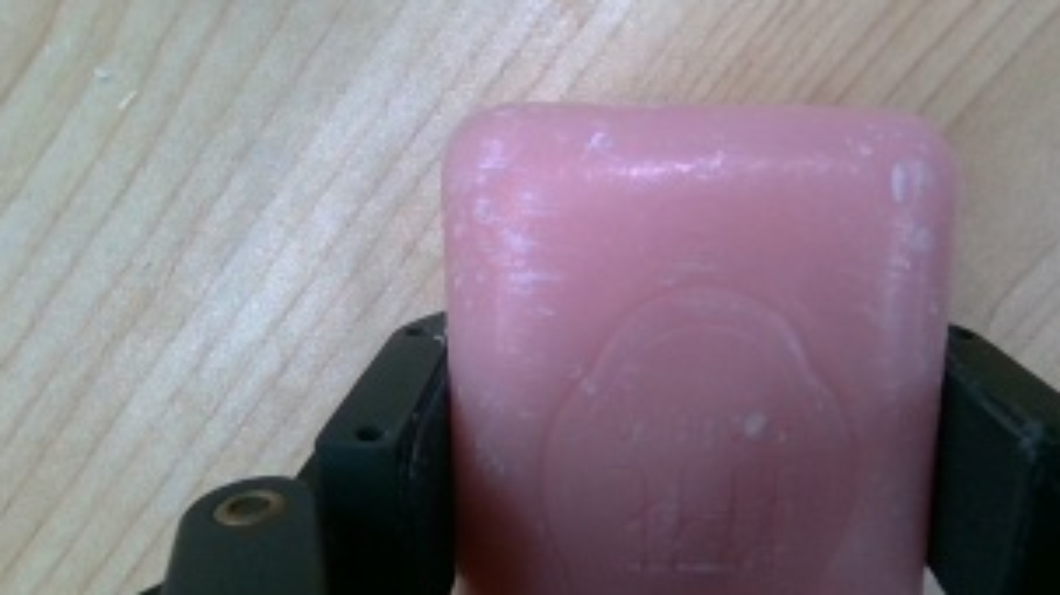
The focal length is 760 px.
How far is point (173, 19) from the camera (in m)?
0.10
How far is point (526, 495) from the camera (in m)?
0.07
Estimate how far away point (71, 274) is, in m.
0.10
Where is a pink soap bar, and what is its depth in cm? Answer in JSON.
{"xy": [697, 250], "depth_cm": 6.6}
